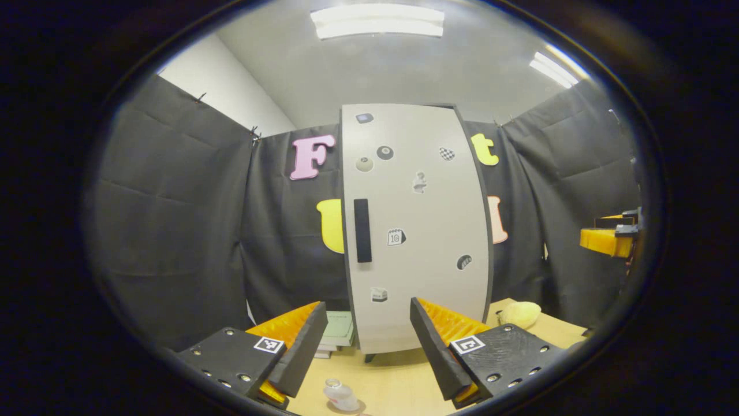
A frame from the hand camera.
Give me the range from the camera to the cabinet door seen at column 415, row 231.
A) 64.1 cm B) 45.8 cm
Answer: B) 45.8 cm
What's the distance to the spot at column 316, row 81 from the camera position?
A) 125.9 cm B) 199.3 cm C) 50.2 cm D) 79.5 cm
Answer: B) 199.3 cm
How far away from the viewer does the spot at column 506, row 151 sit?
A) 68.9 cm B) 45.4 cm C) 104.5 cm
Answer: C) 104.5 cm
